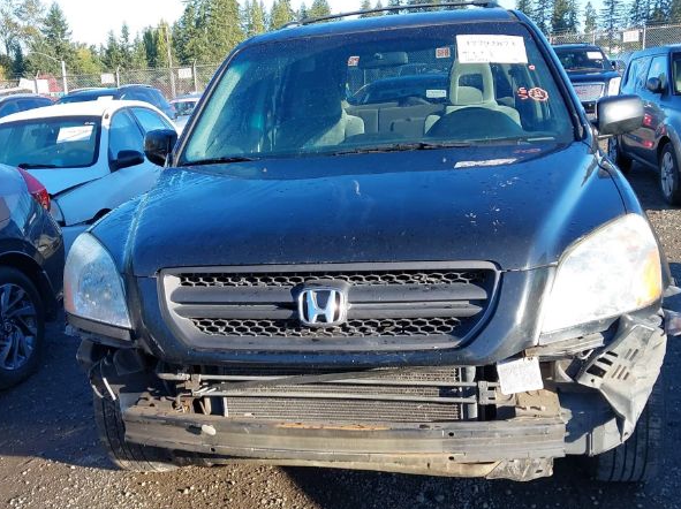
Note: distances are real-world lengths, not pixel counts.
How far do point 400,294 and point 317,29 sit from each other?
229 cm

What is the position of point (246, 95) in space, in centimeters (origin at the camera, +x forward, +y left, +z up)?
(385, 50, 84)

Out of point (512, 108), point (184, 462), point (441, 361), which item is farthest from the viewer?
point (512, 108)

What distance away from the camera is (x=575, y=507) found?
2.93m

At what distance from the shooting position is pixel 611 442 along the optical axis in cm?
243

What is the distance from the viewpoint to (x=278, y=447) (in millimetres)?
2423

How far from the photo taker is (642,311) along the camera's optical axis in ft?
7.70

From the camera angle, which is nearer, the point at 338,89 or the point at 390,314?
the point at 390,314

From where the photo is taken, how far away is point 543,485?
310 cm

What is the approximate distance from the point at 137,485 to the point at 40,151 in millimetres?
4840

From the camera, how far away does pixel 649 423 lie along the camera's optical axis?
2762mm

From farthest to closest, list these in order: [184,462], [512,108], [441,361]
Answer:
[512,108] → [184,462] → [441,361]

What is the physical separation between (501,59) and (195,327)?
6.96 ft

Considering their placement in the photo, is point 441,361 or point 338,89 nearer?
point 441,361

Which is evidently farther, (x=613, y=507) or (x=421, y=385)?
(x=613, y=507)

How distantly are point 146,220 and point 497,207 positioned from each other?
50.3 inches

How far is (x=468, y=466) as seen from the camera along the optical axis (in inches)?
94.9

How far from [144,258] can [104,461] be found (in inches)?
58.4

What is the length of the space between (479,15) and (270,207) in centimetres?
194

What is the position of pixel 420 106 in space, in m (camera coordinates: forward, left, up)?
(3.63, -0.39, 0.73)

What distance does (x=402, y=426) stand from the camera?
2.33 metres

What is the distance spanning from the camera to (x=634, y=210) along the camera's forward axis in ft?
8.27

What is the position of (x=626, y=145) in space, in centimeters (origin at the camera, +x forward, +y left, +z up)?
(995, -386, 147)
